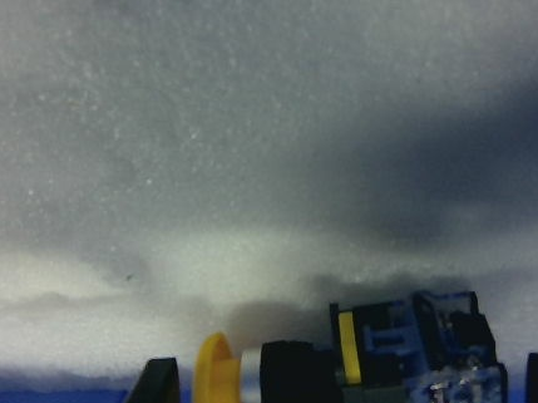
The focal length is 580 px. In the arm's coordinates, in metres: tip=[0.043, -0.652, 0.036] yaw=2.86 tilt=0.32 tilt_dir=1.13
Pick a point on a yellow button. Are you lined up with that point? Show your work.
Yellow button: pixel (349, 387)
Spot straight below the gripper: (348, 371)
Gap right in the image: about -0.001 m
Gap up in the image: about 0.010 m (as if seen from straight overhead; perspective puts the point's pixel below the landing spot)
Image right, in the arm's axes = (cos(yaw), sin(yaw)) = (cos(2.86), sin(2.86)) = (-0.961, 0.278)
Image up, in the arm's axes = (-sin(yaw), cos(yaw)) = (-0.278, -0.961)
Move = gap right * image right + gap up * image up = -0.001 * (-0.961, 0.278) + 0.010 * (-0.278, -0.961) = (-0.002, -0.010) m
New position = tip + move = (0.043, -0.652) + (-0.002, -0.010) = (0.041, -0.662) m
Distance to move = sqrt((-0.002)^2 + (-0.010)^2) = 0.010 m
Lined up (within 0.02 m)? 0.010 < 0.02, so yes
